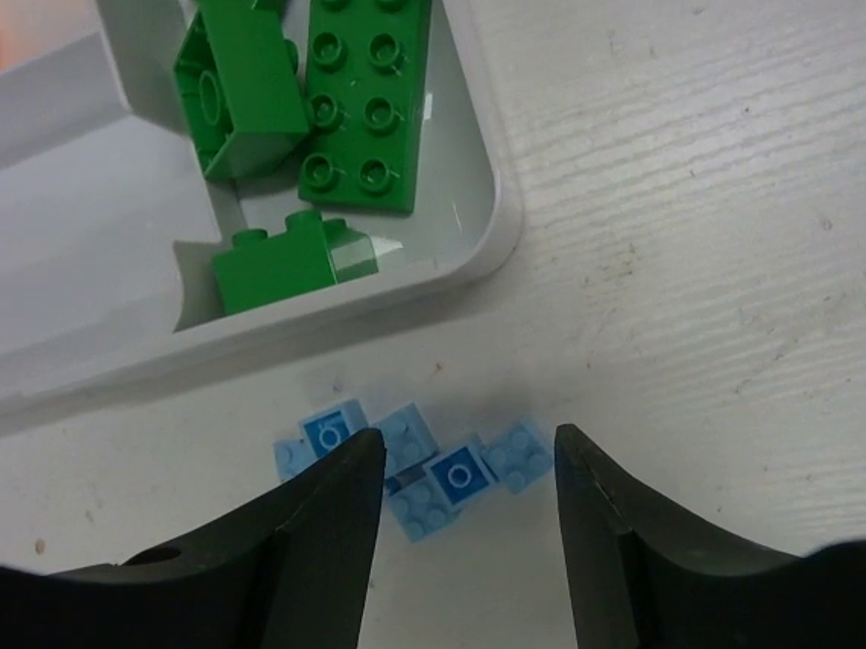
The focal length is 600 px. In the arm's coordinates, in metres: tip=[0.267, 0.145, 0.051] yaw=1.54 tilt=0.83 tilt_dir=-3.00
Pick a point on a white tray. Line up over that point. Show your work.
White tray: pixel (113, 219)
Spot straight below the gripper: (490, 420)
Error right in the image ≈ -0.118 m
Error up in the image ≈ 0.062 m
Image right, in the arm's axes = (cos(yaw), sin(yaw)) = (cos(1.54), sin(1.54)) = (0.031, 1.000)
Image up, in the arm's axes = (-sin(yaw), cos(yaw)) = (-1.000, 0.031)
Move = error right * image right + error up * image up = -0.118 * (0.031, 1.000) + 0.062 * (-1.000, 0.031) = (-0.066, -0.116) m
New position = tip + move = (0.267, 0.145) + (-0.066, -0.116) = (0.201, 0.029) m
Distance to move = sqrt((-0.066)^2 + (-0.116)^2) = 0.133 m
Lined up already (within 0.02 m)? 0.133 >= 0.02, so no
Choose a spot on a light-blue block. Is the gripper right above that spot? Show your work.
Light-blue block: pixel (518, 456)
Spot straight below the gripper: (490, 420)
Error right in the image ≈ 0.009 m
Error up in the image ≈ -0.009 m
Image right, in the arm's axes = (cos(yaw), sin(yaw)) = (cos(1.54), sin(1.54)) = (0.031, 1.000)
Image up, in the arm's axes = (-sin(yaw), cos(yaw)) = (-1.000, 0.031)
Move = error right * image right + error up * image up = 0.009 * (0.031, 1.000) + (-0.009) * (-1.000, 0.031) = (0.009, 0.009) m
New position = tip + move = (0.267, 0.145) + (0.009, 0.009) = (0.276, 0.154) m
Distance to move = sqrt(0.009^2 + 0.009^2) = 0.013 m
Lined up (within 0.02 m)? 0.013 < 0.02, so yes
